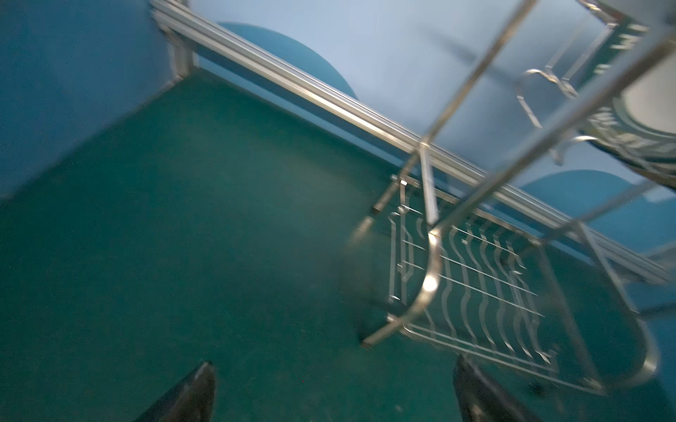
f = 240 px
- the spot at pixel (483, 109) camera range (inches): 17.4
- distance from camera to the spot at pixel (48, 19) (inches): 11.7
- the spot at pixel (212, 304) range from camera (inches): 10.8
